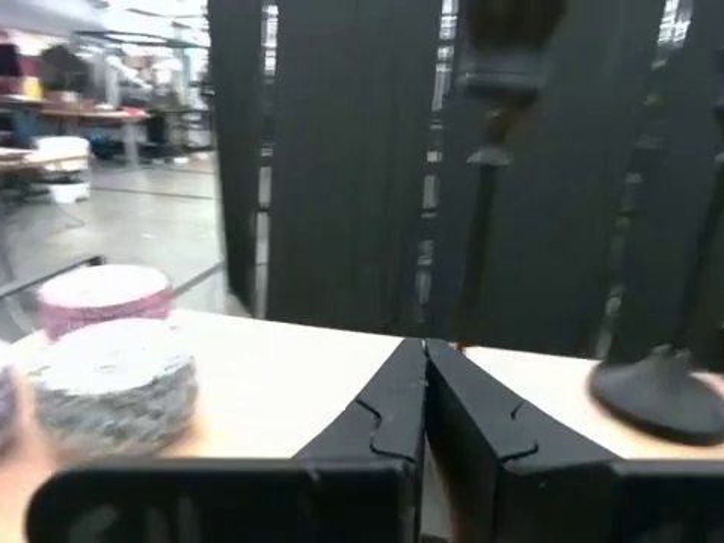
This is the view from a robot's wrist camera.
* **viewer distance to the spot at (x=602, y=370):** 26 centimetres
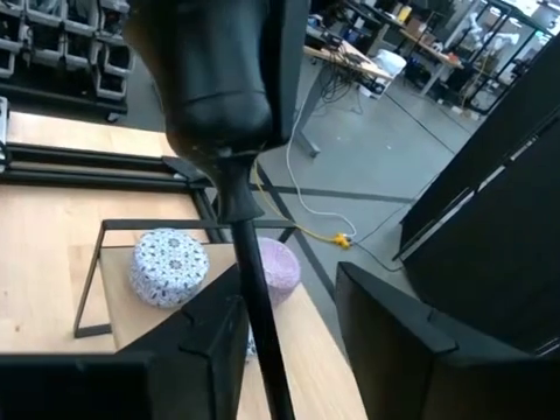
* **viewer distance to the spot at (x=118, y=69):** 207 centimetres
